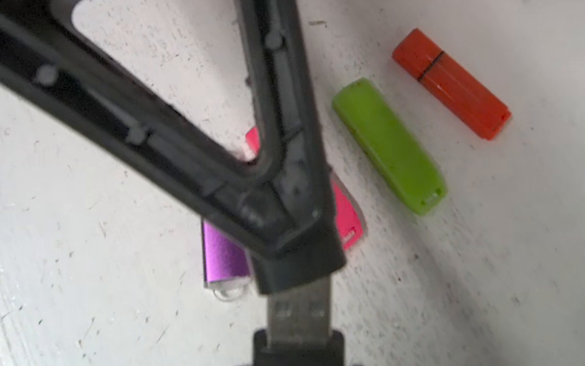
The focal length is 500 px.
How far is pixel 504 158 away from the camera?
217mm

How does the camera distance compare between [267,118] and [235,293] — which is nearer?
[267,118]

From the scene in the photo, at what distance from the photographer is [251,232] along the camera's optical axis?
0.086 m

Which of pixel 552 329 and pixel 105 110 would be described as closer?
pixel 105 110

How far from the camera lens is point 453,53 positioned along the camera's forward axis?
228 mm

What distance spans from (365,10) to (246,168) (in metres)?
0.169

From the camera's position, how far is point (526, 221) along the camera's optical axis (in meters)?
0.210

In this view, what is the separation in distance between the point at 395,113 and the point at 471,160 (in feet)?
0.121

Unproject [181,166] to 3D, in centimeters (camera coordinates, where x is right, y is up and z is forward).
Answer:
(-1.8, 0.3, 8.3)

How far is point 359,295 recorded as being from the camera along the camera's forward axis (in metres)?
0.198

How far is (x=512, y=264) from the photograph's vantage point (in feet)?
0.674

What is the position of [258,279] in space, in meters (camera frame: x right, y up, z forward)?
(-0.006, -0.016, 0.094)

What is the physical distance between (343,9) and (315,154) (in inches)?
6.51

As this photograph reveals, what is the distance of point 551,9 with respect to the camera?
239 mm

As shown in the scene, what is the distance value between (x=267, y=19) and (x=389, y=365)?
149mm

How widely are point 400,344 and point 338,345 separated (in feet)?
0.346

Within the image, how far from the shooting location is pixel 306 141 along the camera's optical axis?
3.25 inches

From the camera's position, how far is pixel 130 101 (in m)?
0.076

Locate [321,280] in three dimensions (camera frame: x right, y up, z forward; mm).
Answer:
(5, -16, 96)

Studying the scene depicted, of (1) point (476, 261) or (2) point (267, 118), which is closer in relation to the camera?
(2) point (267, 118)

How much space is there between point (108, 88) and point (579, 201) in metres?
0.206
